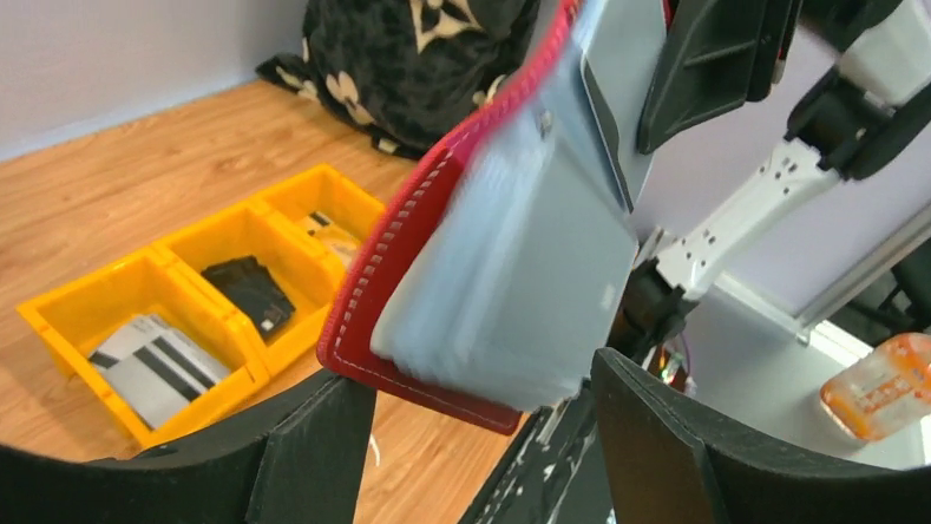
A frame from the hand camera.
gap fingertips the red stitched cover located at 402,230 ... 5 cm
